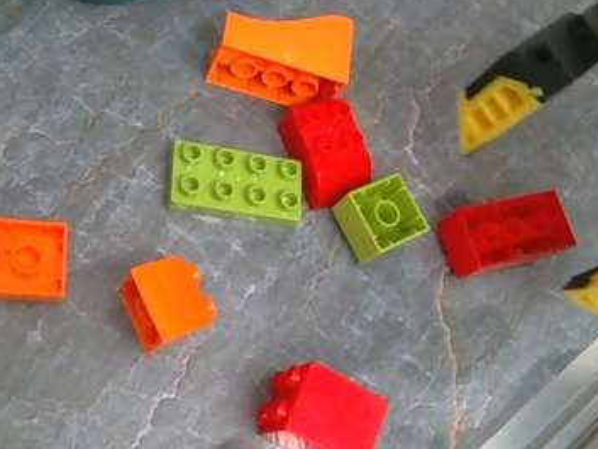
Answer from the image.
[request] Tap the lime square brick at (378, 216) on its side farthest from the lime green brick at (214, 178). Does it scoot right or left as the camera sees it?
[reply] left
[request] To move the view from the red lego at (326, 419) over to the lime green brick at (214, 178), should the frame pan right or left?
[reply] left
